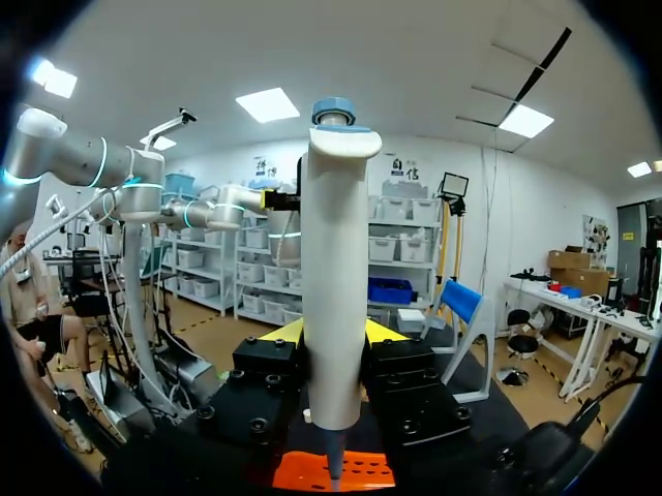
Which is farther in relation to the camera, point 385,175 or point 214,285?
point 214,285

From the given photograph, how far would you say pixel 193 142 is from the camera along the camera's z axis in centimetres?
291.8

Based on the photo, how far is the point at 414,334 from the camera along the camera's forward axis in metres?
0.811

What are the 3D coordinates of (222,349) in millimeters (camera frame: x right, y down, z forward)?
(-1088, 1051, 1721)

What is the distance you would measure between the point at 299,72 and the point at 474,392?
2.391 metres

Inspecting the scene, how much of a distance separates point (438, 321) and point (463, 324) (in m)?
1.758

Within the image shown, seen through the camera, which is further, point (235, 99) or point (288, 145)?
point (288, 145)

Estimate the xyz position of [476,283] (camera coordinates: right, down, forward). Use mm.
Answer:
(1851, 557, 2400)

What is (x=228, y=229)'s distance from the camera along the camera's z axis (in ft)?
2.540

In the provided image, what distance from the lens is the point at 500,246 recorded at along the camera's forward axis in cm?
234.6

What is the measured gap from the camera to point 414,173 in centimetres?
261.8

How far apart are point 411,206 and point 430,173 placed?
77.3 centimetres

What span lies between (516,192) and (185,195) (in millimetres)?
5170

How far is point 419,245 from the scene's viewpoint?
2.021 m

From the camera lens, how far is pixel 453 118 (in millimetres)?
1983

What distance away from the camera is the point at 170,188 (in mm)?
2778

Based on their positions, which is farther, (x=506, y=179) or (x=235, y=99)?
(x=506, y=179)

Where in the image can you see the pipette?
[333,269]
